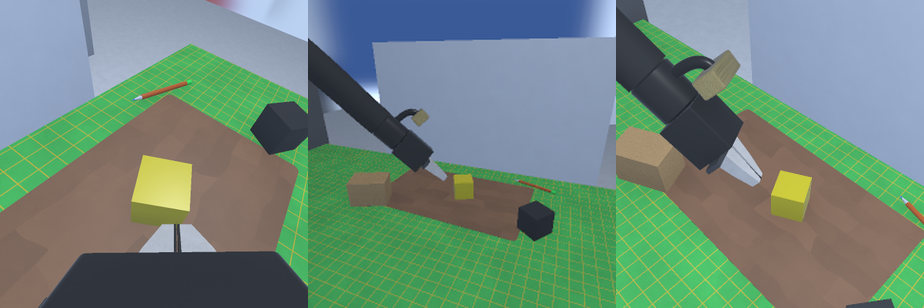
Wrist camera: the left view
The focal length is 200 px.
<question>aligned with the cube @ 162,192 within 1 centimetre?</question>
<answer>no</answer>
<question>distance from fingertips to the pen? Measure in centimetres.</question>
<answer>22.5 centimetres</answer>
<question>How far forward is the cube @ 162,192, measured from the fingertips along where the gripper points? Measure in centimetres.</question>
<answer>2.9 centimetres</answer>
